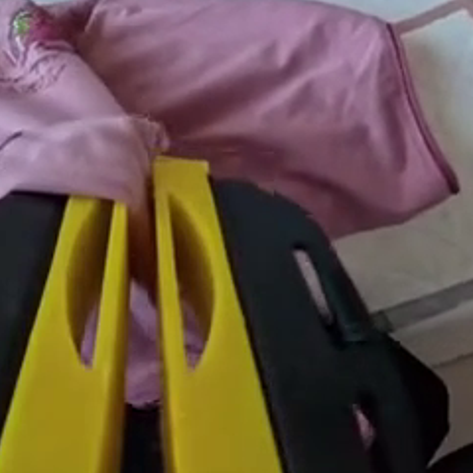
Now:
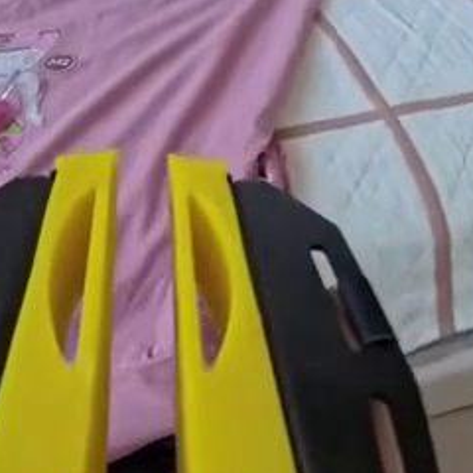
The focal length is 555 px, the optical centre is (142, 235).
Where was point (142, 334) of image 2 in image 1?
hidden
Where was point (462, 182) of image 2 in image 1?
out of view
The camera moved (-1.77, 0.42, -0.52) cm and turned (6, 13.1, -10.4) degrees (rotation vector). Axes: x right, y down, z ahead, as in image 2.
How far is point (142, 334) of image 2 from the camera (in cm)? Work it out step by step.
Match in image 1: hidden, so can't triangulate
Depth ~ 33.0 cm
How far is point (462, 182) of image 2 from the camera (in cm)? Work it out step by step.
Match in image 1: out of view, so can't triangulate
Depth ~ 35.8 cm
